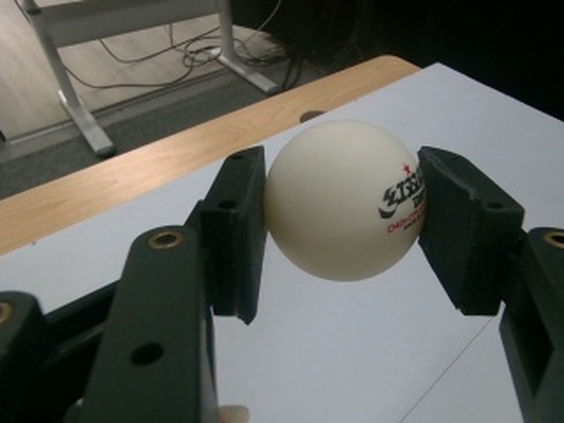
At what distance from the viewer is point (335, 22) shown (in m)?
1.793

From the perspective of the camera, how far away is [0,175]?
4.865ft

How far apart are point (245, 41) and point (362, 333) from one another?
7.761 feet

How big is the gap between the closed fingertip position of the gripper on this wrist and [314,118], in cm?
40.8

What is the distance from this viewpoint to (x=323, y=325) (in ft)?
0.951

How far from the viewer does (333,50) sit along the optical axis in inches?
74.64

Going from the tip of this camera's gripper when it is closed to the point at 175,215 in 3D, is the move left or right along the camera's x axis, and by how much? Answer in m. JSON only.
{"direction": "left", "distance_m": 0.115}

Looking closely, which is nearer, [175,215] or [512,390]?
[512,390]

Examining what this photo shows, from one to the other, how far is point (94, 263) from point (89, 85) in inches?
76.07

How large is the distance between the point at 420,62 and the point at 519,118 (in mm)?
1080

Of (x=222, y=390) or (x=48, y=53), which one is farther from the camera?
(x=48, y=53)

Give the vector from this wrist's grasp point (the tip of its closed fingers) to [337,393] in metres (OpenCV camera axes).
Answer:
(0.023, 0.127, 0.147)

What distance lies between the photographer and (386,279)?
318mm

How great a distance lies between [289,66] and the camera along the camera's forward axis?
2.123 metres

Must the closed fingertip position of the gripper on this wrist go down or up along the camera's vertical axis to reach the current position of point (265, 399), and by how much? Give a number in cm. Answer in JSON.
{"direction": "down", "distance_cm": 12.8}

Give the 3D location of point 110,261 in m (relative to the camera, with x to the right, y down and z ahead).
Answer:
(-0.144, 0.042, 0.336)

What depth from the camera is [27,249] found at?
13.64 inches

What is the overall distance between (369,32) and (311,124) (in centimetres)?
129.1

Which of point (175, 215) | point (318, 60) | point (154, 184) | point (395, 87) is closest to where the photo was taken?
point (175, 215)

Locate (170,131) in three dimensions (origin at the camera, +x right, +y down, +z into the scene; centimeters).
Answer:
(-47.6, -34.5, 169.4)

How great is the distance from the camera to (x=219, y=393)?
256 mm

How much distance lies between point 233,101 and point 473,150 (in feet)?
5.160

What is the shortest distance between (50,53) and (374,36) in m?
1.294

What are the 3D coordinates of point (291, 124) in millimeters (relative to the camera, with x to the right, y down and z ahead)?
(14, -120, 526)

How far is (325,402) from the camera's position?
25.1cm

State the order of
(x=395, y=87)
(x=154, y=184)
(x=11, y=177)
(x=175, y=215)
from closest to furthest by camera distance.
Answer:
(x=175, y=215)
(x=154, y=184)
(x=395, y=87)
(x=11, y=177)

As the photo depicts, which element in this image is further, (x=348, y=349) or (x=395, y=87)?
(x=395, y=87)
